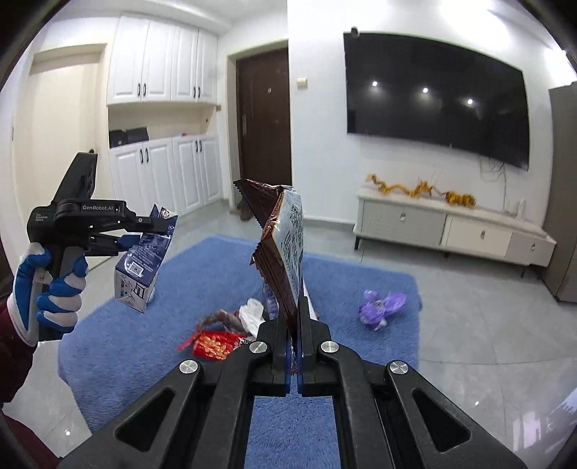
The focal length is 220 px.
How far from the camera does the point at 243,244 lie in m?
0.632

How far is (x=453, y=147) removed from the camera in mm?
1185

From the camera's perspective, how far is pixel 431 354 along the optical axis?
2.383 feet

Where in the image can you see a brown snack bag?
(284, 252)

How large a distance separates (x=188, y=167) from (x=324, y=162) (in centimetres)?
149.5

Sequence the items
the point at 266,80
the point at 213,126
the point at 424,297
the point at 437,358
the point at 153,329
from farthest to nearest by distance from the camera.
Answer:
1. the point at 213,126
2. the point at 266,80
3. the point at 424,297
4. the point at 437,358
5. the point at 153,329

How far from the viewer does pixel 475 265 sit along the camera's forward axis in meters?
1.298

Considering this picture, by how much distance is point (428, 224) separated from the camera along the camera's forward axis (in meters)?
1.307

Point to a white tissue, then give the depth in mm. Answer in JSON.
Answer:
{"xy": [251, 311], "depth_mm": 343}

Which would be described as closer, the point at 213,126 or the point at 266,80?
the point at 266,80

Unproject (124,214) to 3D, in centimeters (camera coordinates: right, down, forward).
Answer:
(-16.7, -3.2, 17.4)

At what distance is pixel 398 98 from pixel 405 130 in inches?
9.84

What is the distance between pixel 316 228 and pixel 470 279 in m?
1.348

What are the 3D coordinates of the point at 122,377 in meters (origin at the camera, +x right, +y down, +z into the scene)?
(-0.266, 0.205, 0.223)

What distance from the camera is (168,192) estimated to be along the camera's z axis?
78.81 inches

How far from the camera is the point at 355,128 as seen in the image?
143.4 cm

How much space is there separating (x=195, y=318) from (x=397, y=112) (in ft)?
5.523

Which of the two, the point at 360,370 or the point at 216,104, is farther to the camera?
the point at 216,104

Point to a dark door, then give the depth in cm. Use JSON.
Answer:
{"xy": [265, 119], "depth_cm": 237.4}

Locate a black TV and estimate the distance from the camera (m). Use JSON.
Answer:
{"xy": [433, 97], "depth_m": 1.078}

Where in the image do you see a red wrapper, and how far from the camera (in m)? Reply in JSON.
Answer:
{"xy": [213, 343], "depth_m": 0.305}

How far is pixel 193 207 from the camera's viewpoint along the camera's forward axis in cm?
237.2

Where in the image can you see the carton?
(145,263)
